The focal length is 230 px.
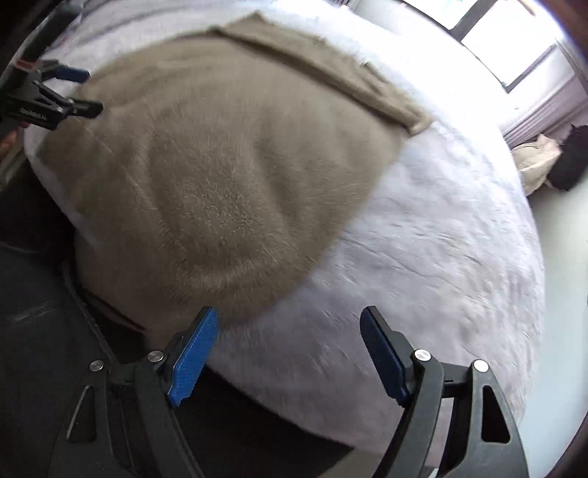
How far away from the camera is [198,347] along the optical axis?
0.283 feet

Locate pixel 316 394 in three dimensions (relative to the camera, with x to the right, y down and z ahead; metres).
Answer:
(0.018, 0.091, 0.123)

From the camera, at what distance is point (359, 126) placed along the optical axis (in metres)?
0.21

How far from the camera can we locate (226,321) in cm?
12.5

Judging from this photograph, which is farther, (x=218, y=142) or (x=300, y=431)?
(x=218, y=142)

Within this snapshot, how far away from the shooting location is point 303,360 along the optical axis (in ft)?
0.42

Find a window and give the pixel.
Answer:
(507,48)

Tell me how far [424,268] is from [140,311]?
0.21 m

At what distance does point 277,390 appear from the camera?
118 mm

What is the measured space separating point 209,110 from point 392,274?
198 millimetres

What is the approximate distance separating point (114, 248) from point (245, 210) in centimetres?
9.5

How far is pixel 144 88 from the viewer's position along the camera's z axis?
0.15m

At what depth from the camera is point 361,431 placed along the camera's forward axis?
121 millimetres

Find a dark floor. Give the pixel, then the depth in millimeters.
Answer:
(275, 429), 109 millimeters

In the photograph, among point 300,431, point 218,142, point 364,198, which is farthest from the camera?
point 364,198

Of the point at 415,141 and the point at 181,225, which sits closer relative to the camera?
the point at 181,225

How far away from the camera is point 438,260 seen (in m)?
0.17

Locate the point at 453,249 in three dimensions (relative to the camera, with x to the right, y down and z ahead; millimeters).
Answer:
(164, -2, 181)

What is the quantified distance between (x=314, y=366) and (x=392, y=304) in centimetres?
7.0
